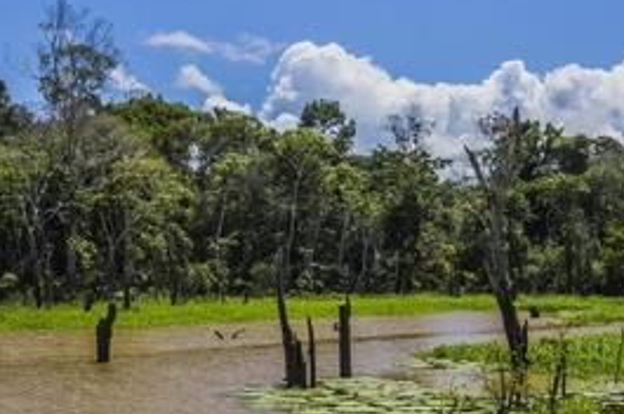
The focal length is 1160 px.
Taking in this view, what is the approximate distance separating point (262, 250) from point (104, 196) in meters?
14.4

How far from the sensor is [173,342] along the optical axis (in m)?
33.6

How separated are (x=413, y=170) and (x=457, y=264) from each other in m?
7.34

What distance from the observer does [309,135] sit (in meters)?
58.7

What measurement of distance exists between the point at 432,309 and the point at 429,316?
9.97ft

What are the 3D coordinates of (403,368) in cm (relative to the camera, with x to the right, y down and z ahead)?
(203, 358, 2549)

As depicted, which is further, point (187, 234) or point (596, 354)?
point (187, 234)

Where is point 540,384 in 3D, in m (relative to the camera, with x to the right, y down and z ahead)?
(3.95, 3.08, 19.91)

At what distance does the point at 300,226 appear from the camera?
61327 mm

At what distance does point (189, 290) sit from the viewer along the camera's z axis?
5439cm

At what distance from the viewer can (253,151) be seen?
195ft

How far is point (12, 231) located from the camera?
5073 cm

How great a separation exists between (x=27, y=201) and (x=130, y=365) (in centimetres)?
2212

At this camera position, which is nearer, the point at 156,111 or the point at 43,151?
the point at 43,151

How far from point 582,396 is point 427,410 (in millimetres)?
2689

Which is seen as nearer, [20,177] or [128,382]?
[128,382]

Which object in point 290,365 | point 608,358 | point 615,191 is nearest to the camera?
point 290,365

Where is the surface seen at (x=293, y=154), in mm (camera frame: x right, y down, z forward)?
(-958, -2664, 58684)

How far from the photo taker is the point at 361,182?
63066 mm

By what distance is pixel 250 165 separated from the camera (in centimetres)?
5823

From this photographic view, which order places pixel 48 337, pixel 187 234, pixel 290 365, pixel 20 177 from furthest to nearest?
1. pixel 187 234
2. pixel 20 177
3. pixel 48 337
4. pixel 290 365

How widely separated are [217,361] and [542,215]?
49.7 metres

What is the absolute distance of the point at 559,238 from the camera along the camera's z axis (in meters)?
72.5
